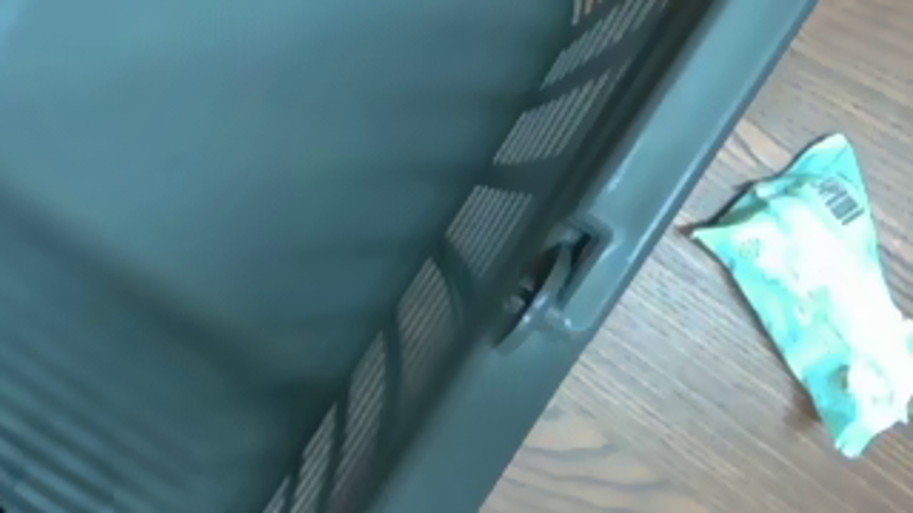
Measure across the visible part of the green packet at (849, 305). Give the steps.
Real size ≈ 12.4 cm
Edge pixels: (765, 181), (912, 397)
Size in the image = √((912 - 765)² + (397 - 181)²) = 261 px
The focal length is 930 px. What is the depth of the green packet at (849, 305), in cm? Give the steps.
Depth = focal length · real size / size in the image = 930 · 12.4 / 261 = 44.2 cm
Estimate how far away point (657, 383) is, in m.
0.437
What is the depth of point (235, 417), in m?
0.416
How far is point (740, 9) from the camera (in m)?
0.158
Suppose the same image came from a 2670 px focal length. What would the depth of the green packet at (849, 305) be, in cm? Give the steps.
Depth = focal length · real size / size in the image = 2670 · 12.4 / 261 = 126.9 cm
